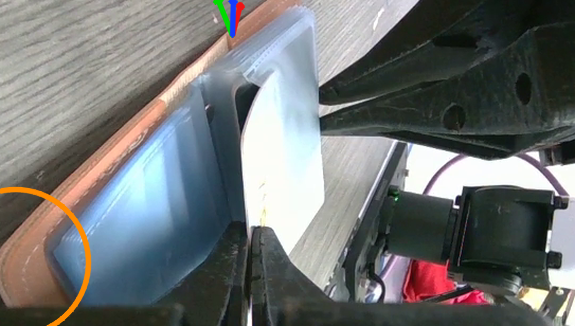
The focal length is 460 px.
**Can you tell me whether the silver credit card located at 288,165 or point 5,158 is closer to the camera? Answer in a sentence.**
Pretty sure it's point 5,158.

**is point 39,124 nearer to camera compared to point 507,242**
yes

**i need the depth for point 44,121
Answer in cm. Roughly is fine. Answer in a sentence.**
The camera is 9 cm from point 44,121.

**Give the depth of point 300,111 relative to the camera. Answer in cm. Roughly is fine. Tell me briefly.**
Around 17 cm.

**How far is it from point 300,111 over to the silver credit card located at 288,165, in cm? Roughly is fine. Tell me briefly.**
Roughly 2 cm.

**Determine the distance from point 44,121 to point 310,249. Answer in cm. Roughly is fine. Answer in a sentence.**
I get 21 cm.

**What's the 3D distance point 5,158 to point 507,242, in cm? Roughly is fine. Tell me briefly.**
approx 37 cm

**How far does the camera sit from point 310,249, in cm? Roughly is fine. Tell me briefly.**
28 cm or so.

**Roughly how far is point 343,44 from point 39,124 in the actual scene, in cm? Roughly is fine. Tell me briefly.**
Around 21 cm, point to point.

